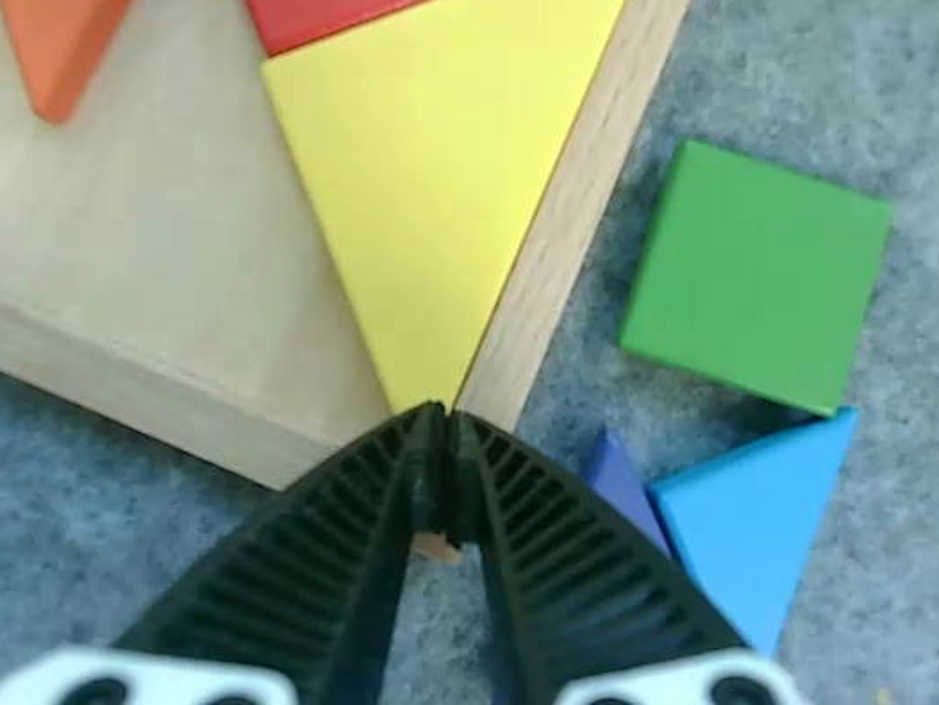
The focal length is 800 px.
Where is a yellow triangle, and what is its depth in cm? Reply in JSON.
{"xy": [427, 116], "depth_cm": 12.8}
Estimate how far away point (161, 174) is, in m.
0.134
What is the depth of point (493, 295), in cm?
12.6
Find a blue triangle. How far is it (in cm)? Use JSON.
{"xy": [739, 513], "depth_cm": 12.4}
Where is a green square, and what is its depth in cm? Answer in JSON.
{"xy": [752, 293], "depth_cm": 12.6}
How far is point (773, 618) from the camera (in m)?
0.123
